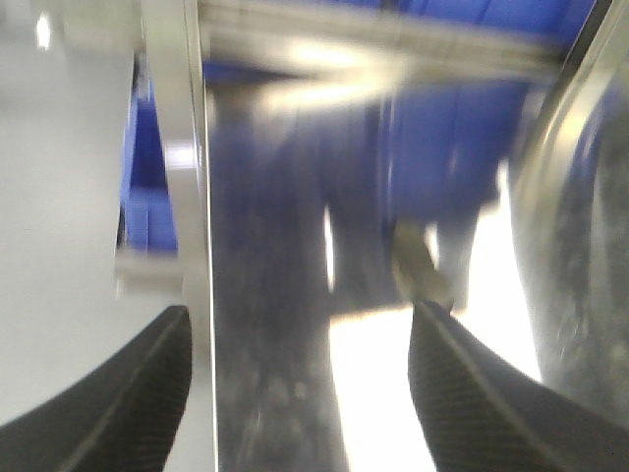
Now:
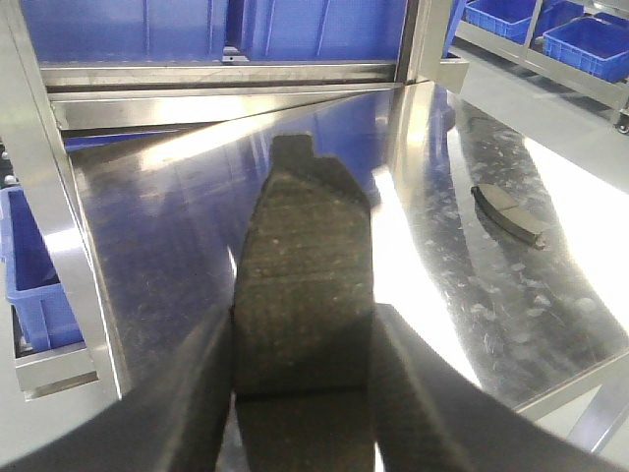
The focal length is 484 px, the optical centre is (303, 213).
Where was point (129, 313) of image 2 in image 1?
[234, 257]
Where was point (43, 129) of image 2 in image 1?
[187, 49]
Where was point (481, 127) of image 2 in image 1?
out of view
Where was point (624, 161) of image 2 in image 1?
out of view
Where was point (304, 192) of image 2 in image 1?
moved
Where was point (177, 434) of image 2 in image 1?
on the gripper
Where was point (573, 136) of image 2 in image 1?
out of view
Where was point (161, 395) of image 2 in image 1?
on the gripper
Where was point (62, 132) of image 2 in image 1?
[203, 56]
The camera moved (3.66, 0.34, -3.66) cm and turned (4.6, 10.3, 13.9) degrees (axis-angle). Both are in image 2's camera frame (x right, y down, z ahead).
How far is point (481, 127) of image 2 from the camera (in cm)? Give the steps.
Match in image 1: out of view, so can't triangulate
Estimated depth ≈ 73.7 cm
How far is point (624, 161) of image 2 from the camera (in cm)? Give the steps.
Match in image 1: out of view, so can't triangulate
Estimated depth ≈ 234.9 cm
